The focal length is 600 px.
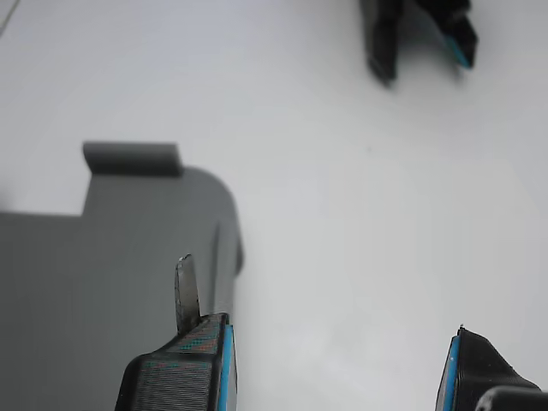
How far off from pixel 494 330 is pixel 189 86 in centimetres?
26.8

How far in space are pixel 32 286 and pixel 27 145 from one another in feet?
0.503

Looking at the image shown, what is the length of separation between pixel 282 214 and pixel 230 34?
0.166 meters

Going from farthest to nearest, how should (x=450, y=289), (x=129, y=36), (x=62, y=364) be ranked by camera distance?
(x=129, y=36)
(x=450, y=289)
(x=62, y=364)

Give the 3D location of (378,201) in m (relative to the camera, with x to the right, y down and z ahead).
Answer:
(0.059, -0.011, 0.368)

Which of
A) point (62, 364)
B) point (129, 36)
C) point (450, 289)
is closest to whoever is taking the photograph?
point (62, 364)

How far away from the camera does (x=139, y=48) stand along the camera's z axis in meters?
0.436

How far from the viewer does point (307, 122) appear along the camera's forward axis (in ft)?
1.307

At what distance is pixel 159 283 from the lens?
11.03 inches

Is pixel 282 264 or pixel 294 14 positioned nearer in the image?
pixel 282 264

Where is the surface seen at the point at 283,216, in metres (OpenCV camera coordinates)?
(0.000, -0.002, 0.363)

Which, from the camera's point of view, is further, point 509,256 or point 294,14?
point 294,14

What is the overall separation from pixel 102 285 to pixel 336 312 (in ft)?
0.436

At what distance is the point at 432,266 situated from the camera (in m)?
0.347

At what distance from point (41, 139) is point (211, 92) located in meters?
0.130

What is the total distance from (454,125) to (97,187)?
245 mm

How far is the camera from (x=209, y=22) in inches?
17.66

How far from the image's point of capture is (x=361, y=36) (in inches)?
17.34

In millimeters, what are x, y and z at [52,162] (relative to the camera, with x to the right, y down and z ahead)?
(-162, -40, 385)

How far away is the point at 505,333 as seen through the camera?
1.064 ft

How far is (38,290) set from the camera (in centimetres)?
28.0

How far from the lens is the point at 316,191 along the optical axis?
372 millimetres

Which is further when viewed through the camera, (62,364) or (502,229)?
(502,229)
